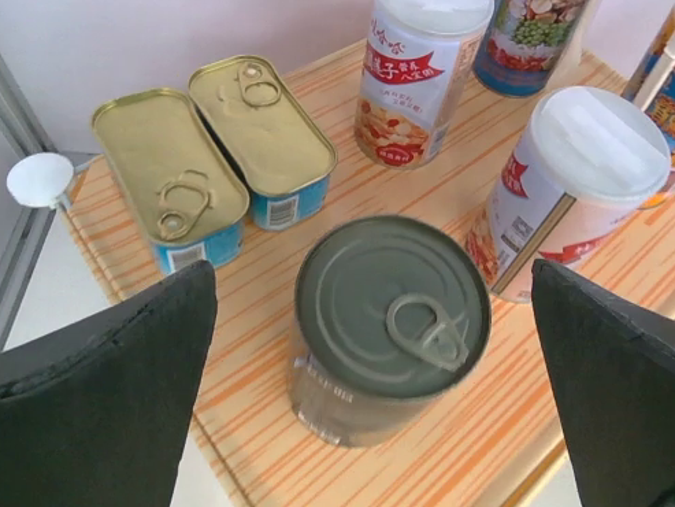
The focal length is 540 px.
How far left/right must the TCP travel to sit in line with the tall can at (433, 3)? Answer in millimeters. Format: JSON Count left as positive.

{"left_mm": -31}

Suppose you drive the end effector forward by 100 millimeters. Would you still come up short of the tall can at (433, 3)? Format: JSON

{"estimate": true}

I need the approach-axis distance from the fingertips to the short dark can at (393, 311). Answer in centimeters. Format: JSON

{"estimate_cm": 1.5}

